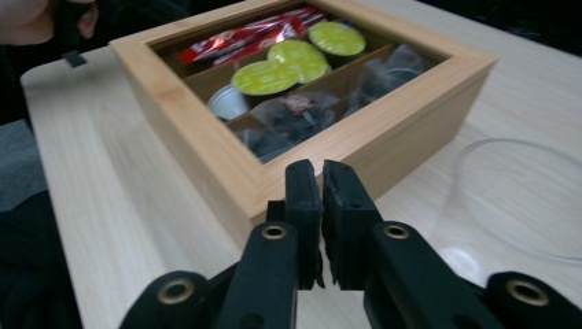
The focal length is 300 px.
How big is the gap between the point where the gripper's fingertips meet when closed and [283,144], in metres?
0.10

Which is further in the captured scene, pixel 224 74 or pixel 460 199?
pixel 224 74

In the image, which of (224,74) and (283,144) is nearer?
(283,144)

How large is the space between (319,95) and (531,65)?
0.35 m

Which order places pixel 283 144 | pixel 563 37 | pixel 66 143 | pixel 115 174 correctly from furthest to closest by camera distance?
pixel 563 37 → pixel 66 143 → pixel 115 174 → pixel 283 144

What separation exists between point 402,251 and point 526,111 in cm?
35.5

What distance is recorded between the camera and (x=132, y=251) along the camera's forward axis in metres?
0.22

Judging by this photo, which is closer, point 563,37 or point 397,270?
point 397,270

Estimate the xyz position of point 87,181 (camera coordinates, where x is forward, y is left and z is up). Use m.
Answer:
(0.268, 0.184, -0.016)

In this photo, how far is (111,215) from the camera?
0.24 meters

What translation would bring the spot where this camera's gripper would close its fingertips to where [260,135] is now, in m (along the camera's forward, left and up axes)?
(0.095, 0.030, 0.027)

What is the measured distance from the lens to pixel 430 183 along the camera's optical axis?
0.26 metres

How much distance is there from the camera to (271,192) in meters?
0.15

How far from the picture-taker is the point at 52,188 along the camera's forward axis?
26.3 centimetres

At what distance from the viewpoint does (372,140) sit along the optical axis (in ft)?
0.57

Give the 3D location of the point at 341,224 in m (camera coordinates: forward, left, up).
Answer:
(0.075, -0.013, -0.015)

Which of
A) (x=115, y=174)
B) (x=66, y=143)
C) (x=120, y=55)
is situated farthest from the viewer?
(x=66, y=143)

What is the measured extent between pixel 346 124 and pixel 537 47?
413mm

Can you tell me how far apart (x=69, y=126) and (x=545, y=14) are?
7.350 ft

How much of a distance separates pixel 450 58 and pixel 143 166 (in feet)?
0.92

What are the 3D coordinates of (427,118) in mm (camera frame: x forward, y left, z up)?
(212, -98, 32)

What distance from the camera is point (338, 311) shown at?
0.627 feet

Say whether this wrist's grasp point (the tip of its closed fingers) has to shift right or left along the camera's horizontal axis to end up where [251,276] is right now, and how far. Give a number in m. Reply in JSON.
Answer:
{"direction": "left", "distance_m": 0.016}

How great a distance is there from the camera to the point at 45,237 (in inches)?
12.36

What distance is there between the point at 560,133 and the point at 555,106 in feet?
0.16

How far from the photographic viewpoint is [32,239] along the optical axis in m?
0.31

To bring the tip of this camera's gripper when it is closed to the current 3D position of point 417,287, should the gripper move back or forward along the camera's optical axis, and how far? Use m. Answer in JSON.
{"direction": "back", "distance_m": 0.059}
